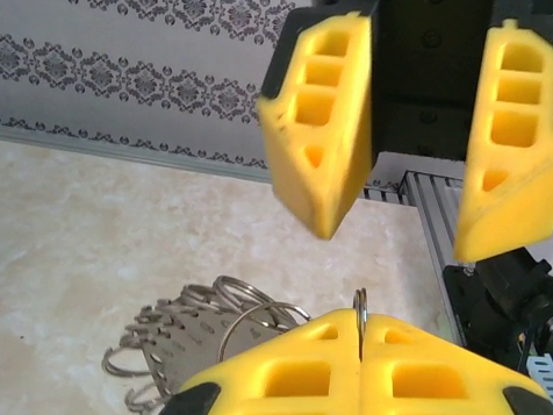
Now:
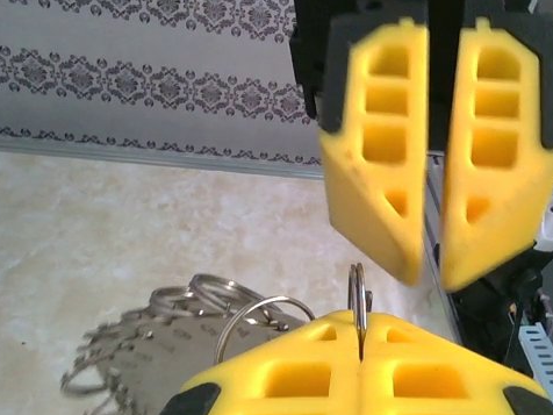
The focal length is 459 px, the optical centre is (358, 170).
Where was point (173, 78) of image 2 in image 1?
[192, 82]
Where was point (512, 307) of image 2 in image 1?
[521, 337]
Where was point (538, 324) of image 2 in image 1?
[547, 356]
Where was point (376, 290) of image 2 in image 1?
[383, 307]
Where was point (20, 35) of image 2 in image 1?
[45, 29]
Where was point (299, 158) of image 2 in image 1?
hidden
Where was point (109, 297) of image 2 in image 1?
[112, 296]
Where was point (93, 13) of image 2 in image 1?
[119, 12]
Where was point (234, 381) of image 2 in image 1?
on the gripper
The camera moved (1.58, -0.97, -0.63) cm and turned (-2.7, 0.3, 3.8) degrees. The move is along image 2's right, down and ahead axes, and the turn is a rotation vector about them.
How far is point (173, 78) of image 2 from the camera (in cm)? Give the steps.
Same point in image 1: (192, 82)
Lens distortion: small
Without the rotation = (192, 82) rotated by (2.7, -0.3, -3.8) degrees = (181, 71)
Shift in x = 181 - 173 = 8 px, too small to triangulate
Depth by eye ≈ 66.9 cm
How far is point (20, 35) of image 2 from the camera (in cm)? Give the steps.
Same point in image 1: (45, 29)
Lens distortion: small
Without the rotation = (45, 29) rotated by (2.7, -0.3, -3.8) degrees = (27, 26)
Shift in y = 26 - 35 = -9 px, too small to triangulate
Depth by eye ≈ 60.2 cm
